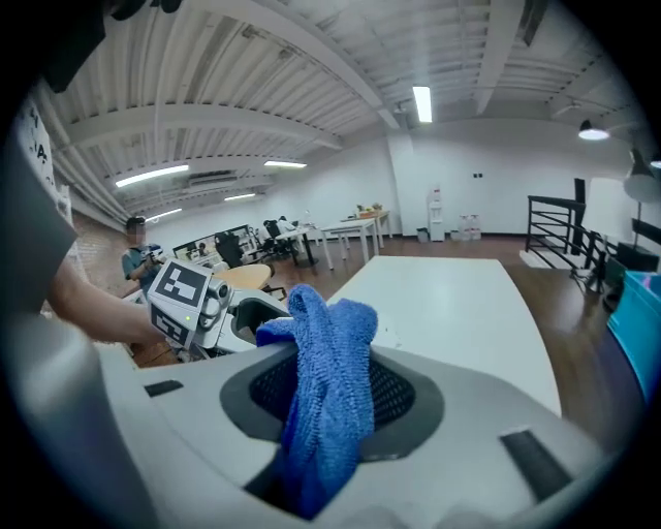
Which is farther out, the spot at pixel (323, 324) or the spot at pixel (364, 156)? spot at pixel (364, 156)
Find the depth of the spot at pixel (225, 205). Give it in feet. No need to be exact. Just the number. 16
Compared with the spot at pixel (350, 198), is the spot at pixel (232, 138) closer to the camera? yep
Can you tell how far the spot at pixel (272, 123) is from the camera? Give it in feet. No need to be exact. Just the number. 7
